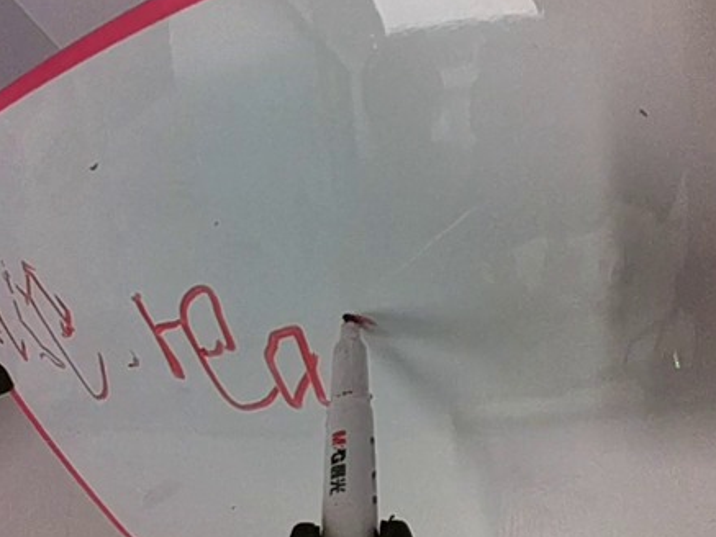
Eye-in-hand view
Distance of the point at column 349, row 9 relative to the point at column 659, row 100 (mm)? approximately 61 millimeters
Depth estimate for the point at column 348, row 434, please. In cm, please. approximately 11 centimeters
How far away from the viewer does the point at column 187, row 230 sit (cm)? approximately 15 centimeters
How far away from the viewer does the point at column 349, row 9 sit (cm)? approximately 10 centimeters
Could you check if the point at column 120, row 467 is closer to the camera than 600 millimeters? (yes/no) yes
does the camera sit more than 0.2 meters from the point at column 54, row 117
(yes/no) no
